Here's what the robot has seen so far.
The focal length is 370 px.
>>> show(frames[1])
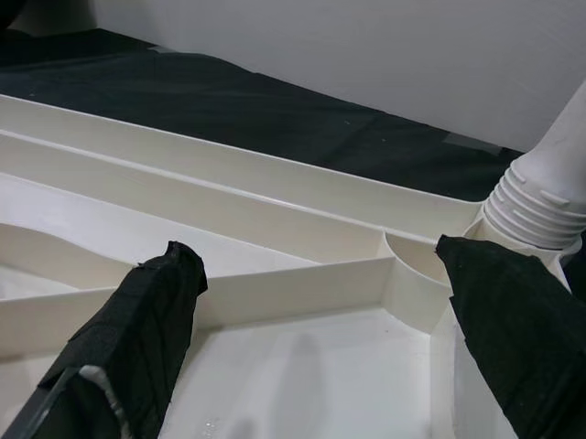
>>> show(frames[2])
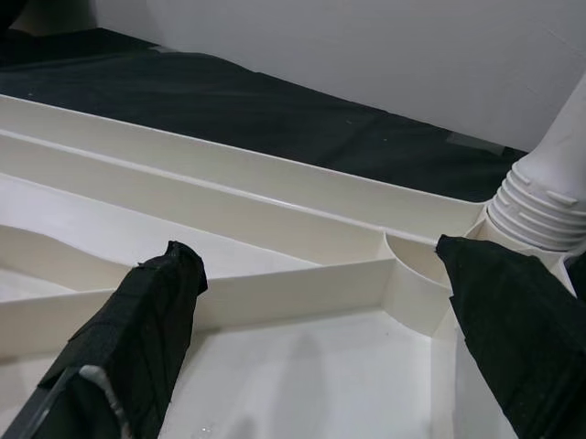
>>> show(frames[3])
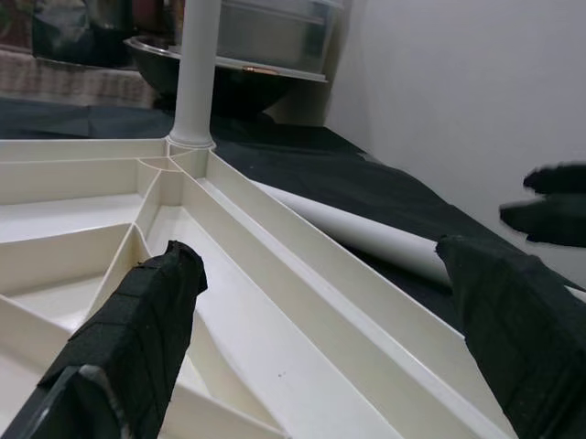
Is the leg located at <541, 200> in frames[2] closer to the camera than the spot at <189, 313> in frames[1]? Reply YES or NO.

NO

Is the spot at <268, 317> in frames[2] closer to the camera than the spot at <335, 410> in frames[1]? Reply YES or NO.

NO

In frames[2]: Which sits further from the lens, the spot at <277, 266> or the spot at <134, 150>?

spot at <134, 150>

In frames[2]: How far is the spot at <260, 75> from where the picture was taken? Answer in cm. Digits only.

62.6

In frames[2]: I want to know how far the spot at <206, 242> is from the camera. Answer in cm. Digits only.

23.6

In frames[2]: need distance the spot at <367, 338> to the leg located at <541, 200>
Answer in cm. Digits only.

11.7

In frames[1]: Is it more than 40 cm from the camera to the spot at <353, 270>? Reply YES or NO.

NO

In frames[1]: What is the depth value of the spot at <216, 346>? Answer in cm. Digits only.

17.2

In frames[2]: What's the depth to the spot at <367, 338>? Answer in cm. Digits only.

18.4

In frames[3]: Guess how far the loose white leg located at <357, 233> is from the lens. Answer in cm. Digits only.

35.1

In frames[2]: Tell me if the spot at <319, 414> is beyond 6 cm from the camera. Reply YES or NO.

YES

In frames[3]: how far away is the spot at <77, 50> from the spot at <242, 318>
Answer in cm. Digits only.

96.2

